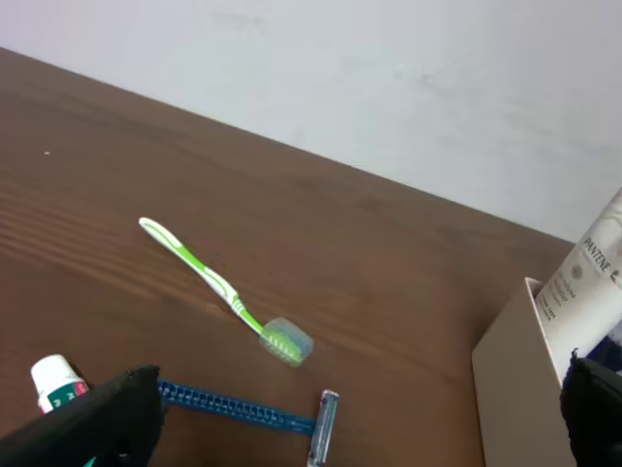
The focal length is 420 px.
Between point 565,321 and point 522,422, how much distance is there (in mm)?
69

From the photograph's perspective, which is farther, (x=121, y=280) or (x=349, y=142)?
(x=349, y=142)

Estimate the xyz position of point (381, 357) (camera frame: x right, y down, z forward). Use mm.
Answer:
(56, 97, 326)

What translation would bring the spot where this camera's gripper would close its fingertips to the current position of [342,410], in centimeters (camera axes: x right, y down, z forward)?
(1.3, 8.4, 18.4)

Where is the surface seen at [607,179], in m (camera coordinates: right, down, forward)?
(0.426, -0.078, 0.561)

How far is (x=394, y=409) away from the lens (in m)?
0.29

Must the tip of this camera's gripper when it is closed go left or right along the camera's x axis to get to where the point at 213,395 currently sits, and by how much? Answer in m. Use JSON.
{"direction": "left", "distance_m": 0.068}

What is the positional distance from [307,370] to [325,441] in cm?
5.4

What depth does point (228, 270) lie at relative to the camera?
362mm

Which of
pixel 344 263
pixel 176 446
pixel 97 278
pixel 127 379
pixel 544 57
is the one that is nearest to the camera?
pixel 127 379

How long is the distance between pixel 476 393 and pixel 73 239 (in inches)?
13.20

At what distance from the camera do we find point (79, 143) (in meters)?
0.46

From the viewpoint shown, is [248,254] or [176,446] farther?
[248,254]

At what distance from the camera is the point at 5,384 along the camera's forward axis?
0.792 feet

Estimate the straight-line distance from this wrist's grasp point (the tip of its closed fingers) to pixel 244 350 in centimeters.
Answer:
21.6

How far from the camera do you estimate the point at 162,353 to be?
0.28 m

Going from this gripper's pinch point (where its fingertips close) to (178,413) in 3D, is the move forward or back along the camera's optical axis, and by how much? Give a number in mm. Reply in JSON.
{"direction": "forward", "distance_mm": 156}

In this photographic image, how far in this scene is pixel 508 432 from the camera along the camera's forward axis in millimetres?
257

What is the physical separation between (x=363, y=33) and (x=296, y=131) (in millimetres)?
158

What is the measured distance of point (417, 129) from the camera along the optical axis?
0.57 metres

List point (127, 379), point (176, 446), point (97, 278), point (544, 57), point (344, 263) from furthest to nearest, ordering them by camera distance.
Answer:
point (544, 57)
point (344, 263)
point (97, 278)
point (176, 446)
point (127, 379)

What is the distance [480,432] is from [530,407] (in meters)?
0.06

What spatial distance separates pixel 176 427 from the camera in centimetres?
24.3

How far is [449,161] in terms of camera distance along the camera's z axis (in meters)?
0.59

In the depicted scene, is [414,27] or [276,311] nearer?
[276,311]

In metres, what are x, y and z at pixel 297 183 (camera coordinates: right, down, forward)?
(-0.015, -0.061, 0.519)

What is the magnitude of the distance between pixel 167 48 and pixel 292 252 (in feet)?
1.14
